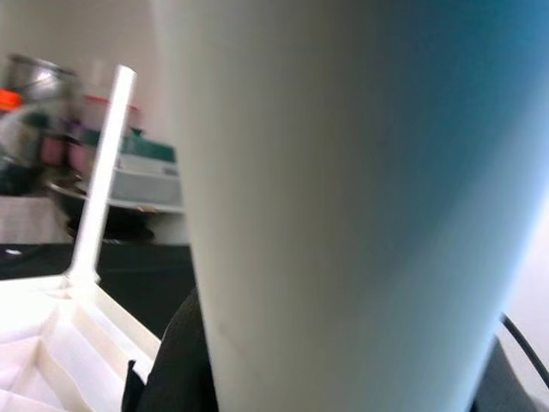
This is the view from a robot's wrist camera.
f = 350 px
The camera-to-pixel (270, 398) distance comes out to 63 mm.
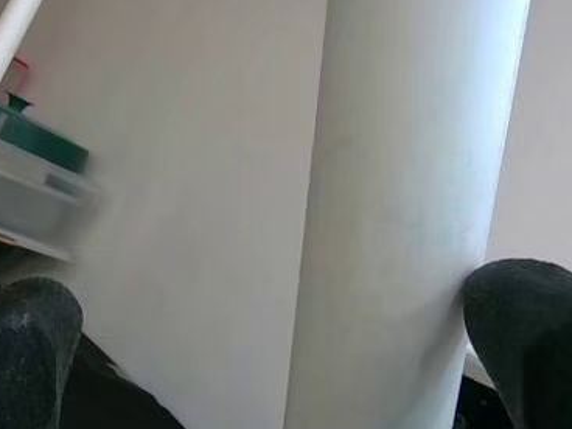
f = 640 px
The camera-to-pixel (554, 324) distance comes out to 78 mm.
